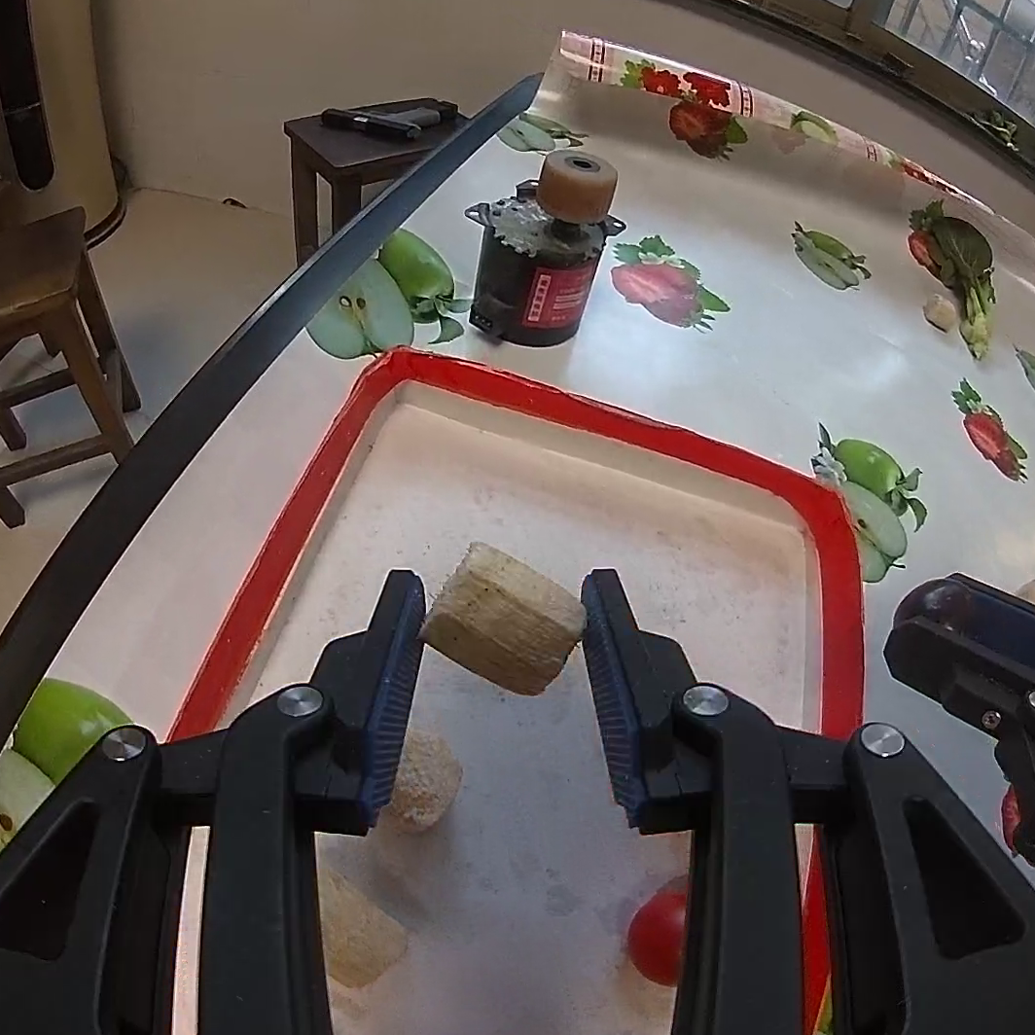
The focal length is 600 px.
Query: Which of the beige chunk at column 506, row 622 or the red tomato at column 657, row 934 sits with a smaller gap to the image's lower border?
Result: the red tomato
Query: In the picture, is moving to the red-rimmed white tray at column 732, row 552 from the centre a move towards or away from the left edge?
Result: away from
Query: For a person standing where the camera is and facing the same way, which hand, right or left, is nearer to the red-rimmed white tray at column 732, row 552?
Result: right
